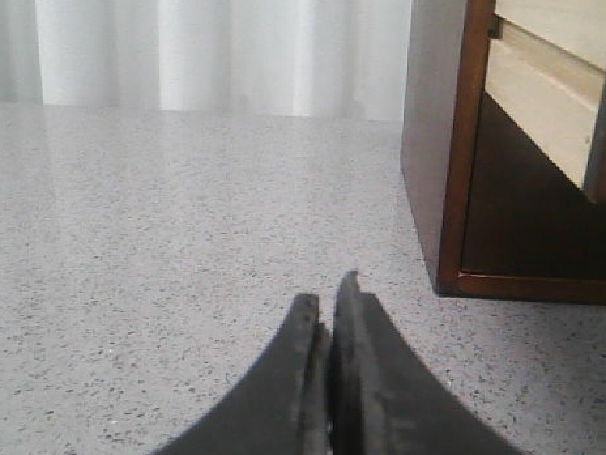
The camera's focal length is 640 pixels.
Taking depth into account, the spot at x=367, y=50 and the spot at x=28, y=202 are 41.3 centimeters apart.
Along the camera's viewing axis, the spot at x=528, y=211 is 33.1 centimeters out.
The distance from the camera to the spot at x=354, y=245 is 41.4 centimeters.
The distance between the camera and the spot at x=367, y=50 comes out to 72.6 centimeters.
